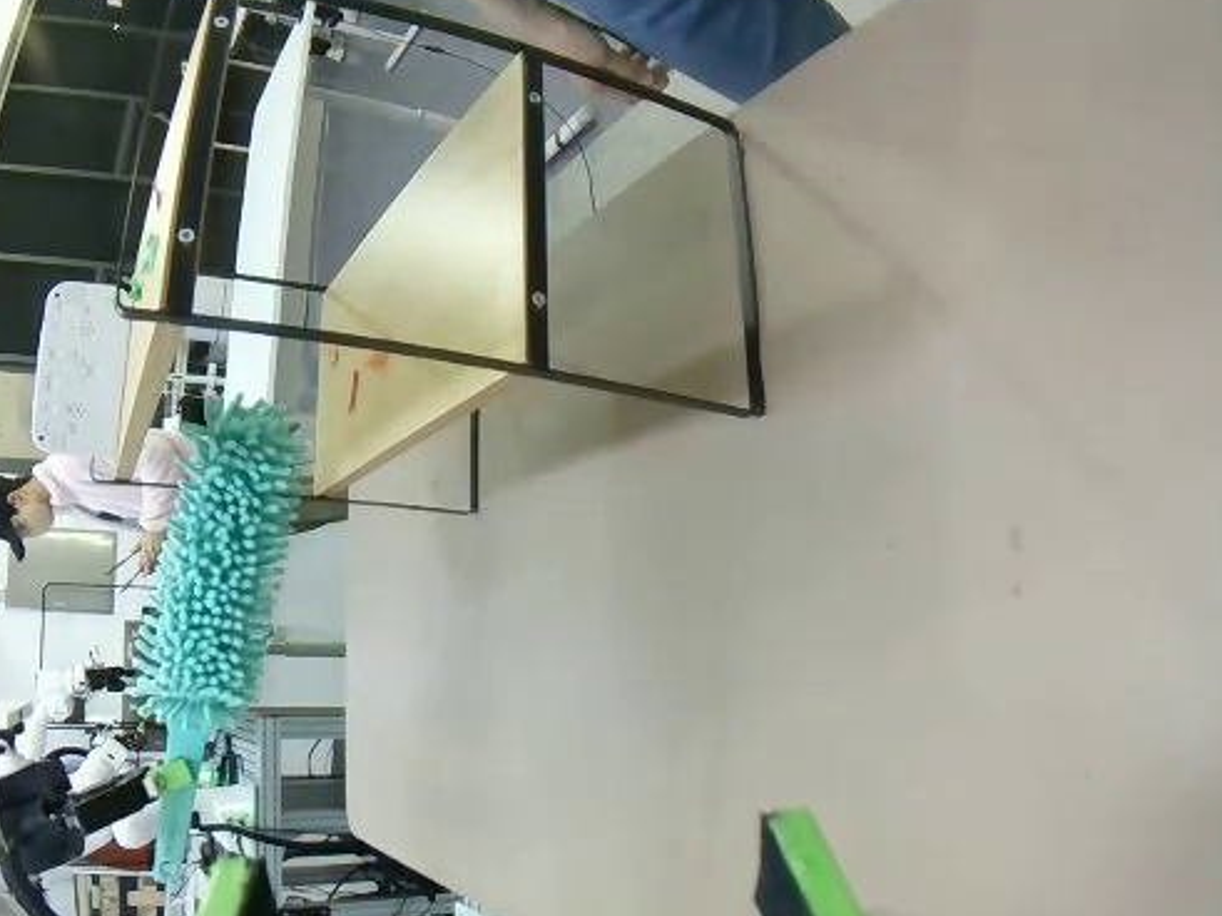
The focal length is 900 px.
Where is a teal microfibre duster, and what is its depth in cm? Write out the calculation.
Location: (202, 640)
Opposite edges: (184, 729), (254, 403)
Apparent span = √((254 − 184)² + (729 − 403)²) = 333 px
True span ≈ 27.8 cm
Depth = focal length × true span ÷ apparent span = 900 × 27.8 ÷ 333 = 75.1 cm
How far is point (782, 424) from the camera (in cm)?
49.6
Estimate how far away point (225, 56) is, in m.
0.377
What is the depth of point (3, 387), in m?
5.028
